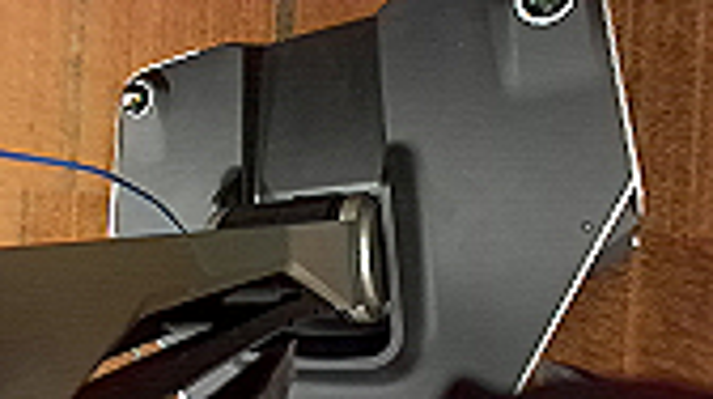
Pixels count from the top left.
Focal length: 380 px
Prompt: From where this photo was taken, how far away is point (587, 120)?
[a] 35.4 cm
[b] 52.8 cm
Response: [a]

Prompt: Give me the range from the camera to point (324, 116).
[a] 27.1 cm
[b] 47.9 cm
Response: [b]

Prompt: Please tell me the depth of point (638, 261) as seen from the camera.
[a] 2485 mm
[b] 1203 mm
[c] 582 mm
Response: [c]

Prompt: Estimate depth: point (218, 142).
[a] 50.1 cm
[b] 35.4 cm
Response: [a]

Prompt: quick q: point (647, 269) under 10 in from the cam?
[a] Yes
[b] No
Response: [b]

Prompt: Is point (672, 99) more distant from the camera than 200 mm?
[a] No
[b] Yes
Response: [b]

